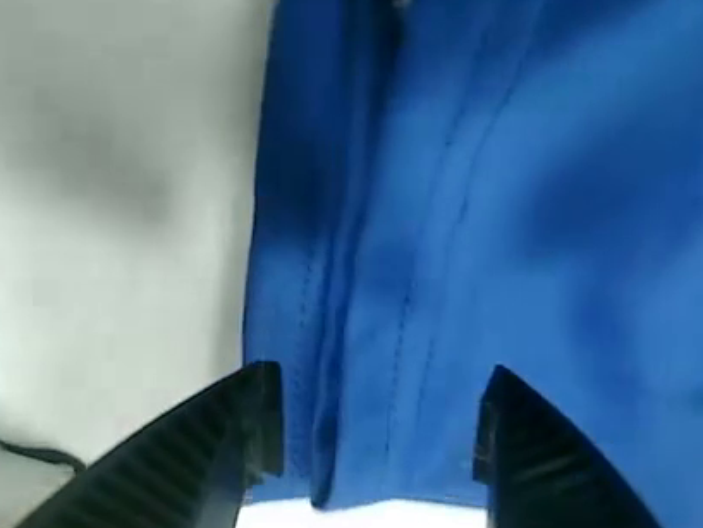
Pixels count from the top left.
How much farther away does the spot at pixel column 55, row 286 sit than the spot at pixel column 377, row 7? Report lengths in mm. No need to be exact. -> 26 mm
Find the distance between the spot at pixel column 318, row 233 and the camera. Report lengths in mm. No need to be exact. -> 138 mm
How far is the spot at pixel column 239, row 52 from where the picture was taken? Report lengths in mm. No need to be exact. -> 126 mm
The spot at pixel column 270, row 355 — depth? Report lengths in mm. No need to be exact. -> 150 mm
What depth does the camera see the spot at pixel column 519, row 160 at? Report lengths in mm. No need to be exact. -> 132 mm
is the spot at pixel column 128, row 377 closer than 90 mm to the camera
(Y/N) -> N
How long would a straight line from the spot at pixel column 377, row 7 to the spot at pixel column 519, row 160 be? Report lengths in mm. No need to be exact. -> 35 mm
